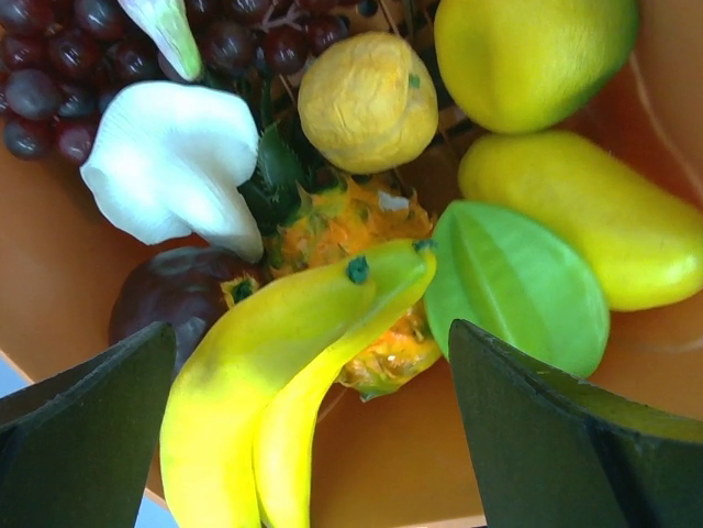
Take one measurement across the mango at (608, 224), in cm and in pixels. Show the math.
True size ≈ 9.9 cm
Opposite edges: (491, 135), (698, 292)
Apparent size = √((698 − 491)² + (292 − 135)²) = 260 px
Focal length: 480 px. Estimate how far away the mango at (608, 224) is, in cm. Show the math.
Distance from the camera = focal length × true size / apparent size = 480 × 9.9 / 260 = 18.3 cm
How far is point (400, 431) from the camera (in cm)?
23.6
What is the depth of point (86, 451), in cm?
8.6
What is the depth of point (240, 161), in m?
0.23
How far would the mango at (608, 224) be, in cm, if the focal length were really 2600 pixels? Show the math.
Distance from the camera = focal length × true size / apparent size = 2600 × 9.9 / 260 = 99.0 cm
